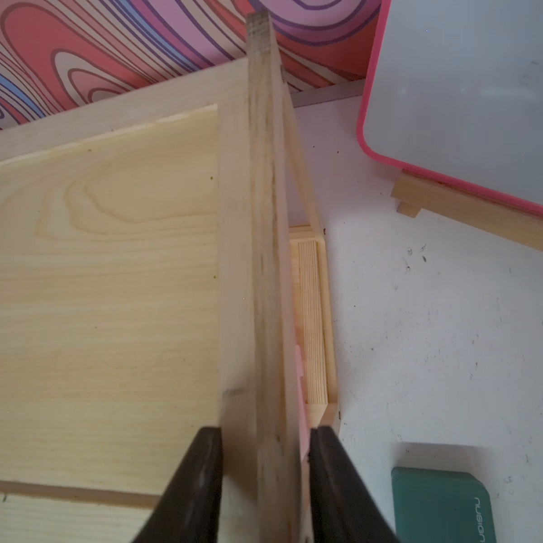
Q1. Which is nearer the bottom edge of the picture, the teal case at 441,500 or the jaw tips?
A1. the teal case at 441,500

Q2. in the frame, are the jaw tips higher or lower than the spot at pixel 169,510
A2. higher

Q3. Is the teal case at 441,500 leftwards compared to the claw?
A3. no

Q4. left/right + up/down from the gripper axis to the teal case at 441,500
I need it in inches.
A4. 5.2 in to the right / 6.5 in down

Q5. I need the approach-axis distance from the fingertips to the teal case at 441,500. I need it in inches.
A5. about 3.0 in

